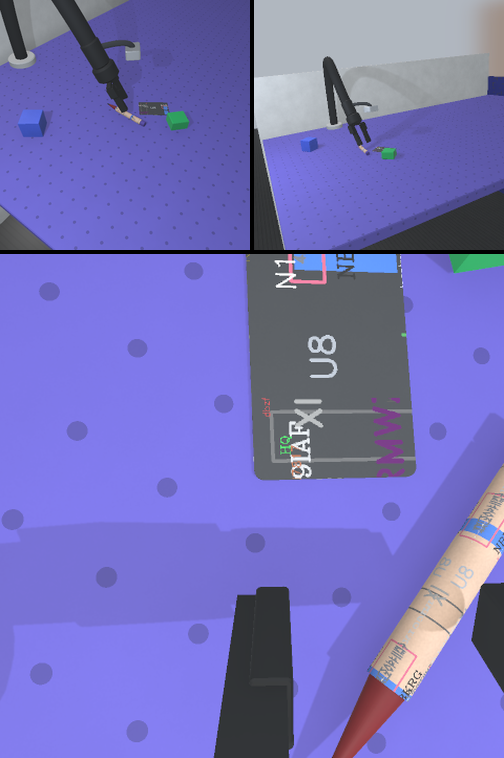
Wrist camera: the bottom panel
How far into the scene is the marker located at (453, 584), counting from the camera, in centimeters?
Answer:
Approximately 13.1 centimeters.
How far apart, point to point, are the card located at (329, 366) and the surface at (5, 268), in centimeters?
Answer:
I get 10.7 centimeters.
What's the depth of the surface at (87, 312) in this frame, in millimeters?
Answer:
Its depth is about 148 millimeters.
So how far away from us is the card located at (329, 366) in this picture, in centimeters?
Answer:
15.0 centimeters.
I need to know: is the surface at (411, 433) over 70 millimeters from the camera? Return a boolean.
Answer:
true
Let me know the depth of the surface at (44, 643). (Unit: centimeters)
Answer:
Its depth is about 13.6 centimeters.
